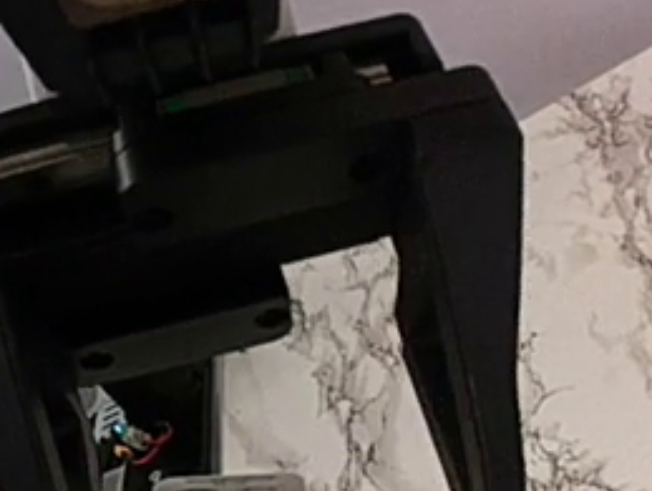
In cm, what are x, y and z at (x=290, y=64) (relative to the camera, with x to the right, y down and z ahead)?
(-0.6, -3.3, 15.5)

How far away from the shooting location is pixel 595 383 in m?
0.471

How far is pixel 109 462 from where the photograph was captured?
1.998 feet

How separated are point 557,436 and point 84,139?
1.205 ft

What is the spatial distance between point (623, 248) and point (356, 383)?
197mm

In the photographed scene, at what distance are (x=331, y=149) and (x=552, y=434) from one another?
0.354 meters

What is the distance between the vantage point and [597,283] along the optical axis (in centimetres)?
53.2

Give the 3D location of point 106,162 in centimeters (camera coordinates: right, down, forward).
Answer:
(-4.0, -1.5, 15.4)

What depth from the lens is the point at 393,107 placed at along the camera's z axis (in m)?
0.148

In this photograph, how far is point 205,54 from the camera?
145 mm

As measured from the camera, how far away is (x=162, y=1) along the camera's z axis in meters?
0.108

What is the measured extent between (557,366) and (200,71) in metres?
0.395

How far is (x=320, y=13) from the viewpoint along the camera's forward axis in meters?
0.732

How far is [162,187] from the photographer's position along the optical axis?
0.145 meters

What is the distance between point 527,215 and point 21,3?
0.555 meters

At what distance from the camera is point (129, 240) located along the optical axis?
0.165 meters

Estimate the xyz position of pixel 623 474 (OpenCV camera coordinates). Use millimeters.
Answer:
(153, 114, 415)

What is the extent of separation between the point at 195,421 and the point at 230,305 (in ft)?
1.491
